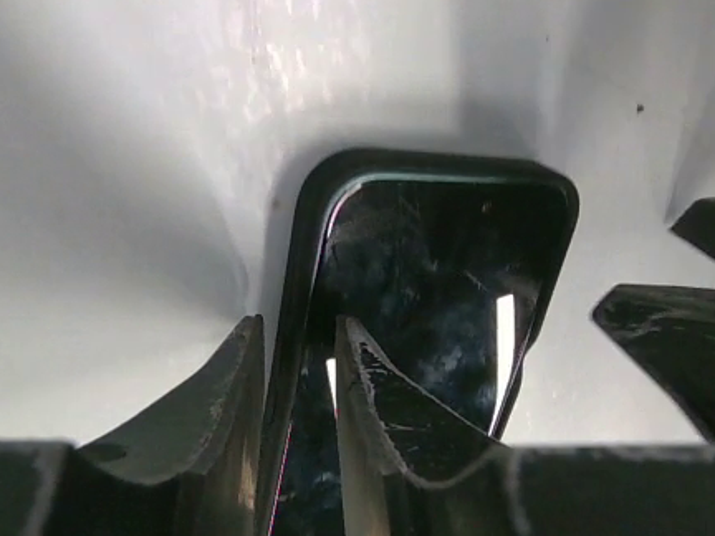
### Find the real distance, not the image one, between point (207, 242) and point (348, 278). Round it.
about 3 cm

### Tell me how far into the scene point (348, 278) sits, measured from the camera. Round it.
about 15 cm

### How much farther into the scene does point (480, 288) lie than point (123, 265)? Round it.
about 3 cm

### what is distance between point (451, 331) and point (103, 2)
Round it.
about 11 cm

### Estimate the distance between the camera and point (202, 520). Round it.
about 7 cm

### Given 40 cm, is point (451, 331) nearer the camera than that? Return a boolean.
true

### how far is it point (202, 520) to point (480, 288)
Round it.
about 11 cm

### Depth reading at point (207, 242)? Round it.
about 14 cm

